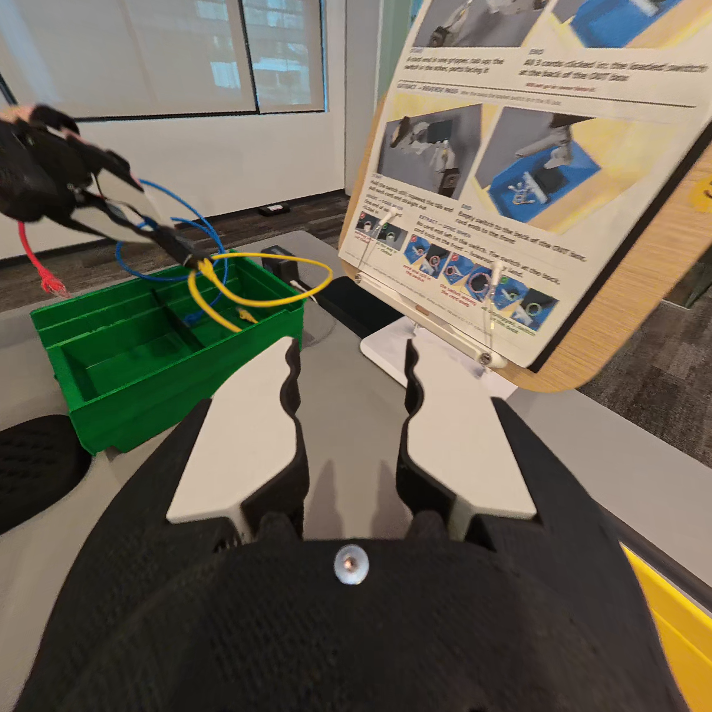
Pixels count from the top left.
Seen from the camera, pixel (442, 415) lies at a depth of 8.6 centimetres.
Pixel (445, 12) has a depth from the camera of 29.3 centimetres.
From where the picture was taken, pixel (708, 50) is about 18.6 centimetres away.
The distance from the camera to pixel (423, 420) comes out to 8.4 centimetres.
The real-world distance between pixel (235, 66) and pixel (708, 50) is approximately 317.6 centimetres.
